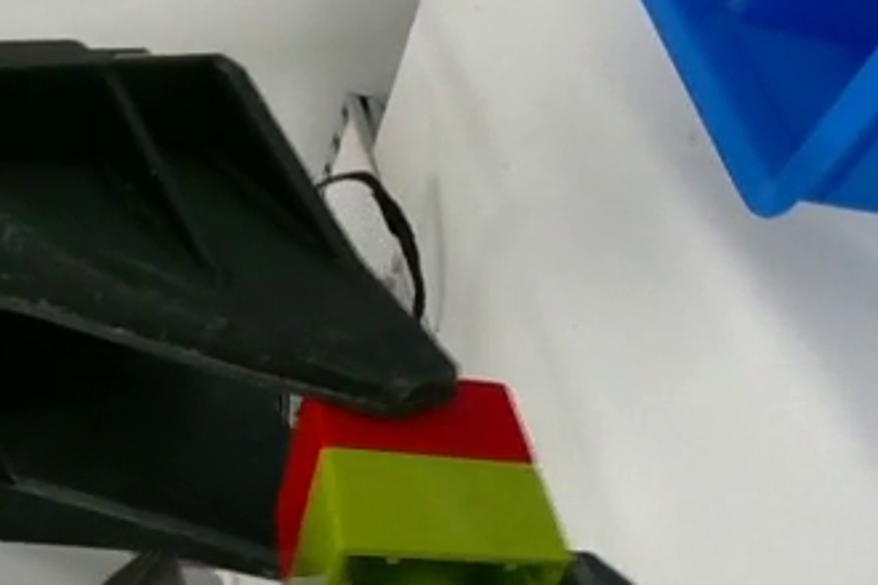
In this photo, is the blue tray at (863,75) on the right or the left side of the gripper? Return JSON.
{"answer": "right"}
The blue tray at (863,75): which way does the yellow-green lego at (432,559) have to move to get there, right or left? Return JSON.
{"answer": "right"}
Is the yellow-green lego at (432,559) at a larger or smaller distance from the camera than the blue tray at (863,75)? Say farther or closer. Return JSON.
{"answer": "closer"}
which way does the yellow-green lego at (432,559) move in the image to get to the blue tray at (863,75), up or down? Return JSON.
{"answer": "up"}
